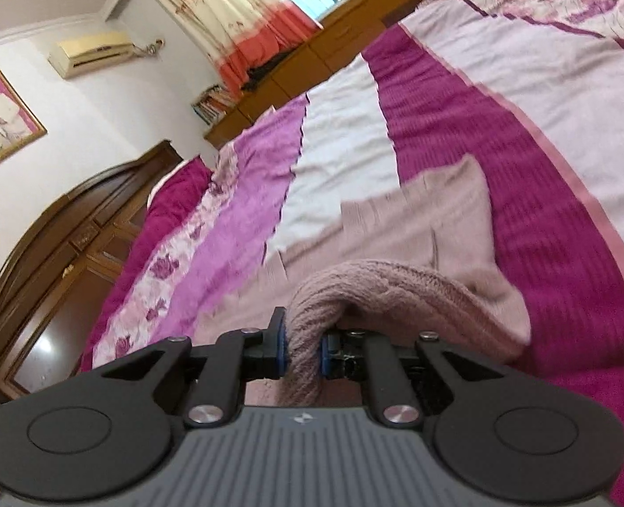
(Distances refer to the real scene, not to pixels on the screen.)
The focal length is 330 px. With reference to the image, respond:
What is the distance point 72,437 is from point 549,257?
0.894ft

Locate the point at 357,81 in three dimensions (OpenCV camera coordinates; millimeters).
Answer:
(150, -546, 948)

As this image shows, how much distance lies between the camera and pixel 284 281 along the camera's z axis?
0.47 meters

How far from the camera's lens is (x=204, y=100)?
8.722 feet

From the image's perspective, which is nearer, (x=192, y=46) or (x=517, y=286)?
(x=517, y=286)

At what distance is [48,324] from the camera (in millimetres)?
1008

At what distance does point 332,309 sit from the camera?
123mm

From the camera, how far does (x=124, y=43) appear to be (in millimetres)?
2042

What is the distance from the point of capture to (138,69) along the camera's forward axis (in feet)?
7.55

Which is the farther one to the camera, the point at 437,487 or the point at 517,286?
the point at 517,286

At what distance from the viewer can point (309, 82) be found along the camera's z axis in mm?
2247

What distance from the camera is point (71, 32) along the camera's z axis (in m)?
1.73

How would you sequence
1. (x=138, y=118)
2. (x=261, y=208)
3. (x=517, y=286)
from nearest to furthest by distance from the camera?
(x=517, y=286) → (x=261, y=208) → (x=138, y=118)

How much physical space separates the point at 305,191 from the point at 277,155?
0.41m

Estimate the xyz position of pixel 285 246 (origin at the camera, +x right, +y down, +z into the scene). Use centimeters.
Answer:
(-4.5, -1.3, 56.5)

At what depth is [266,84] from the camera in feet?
7.60

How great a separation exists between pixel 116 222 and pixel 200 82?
1.83 meters

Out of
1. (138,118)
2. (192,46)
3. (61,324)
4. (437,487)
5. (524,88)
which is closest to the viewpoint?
(437,487)

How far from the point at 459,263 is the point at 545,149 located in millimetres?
156

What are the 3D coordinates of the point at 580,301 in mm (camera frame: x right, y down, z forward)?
(177, 34, 162)

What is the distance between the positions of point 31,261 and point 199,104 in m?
2.14

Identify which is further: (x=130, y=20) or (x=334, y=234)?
(x=130, y=20)

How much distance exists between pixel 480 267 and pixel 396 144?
349mm
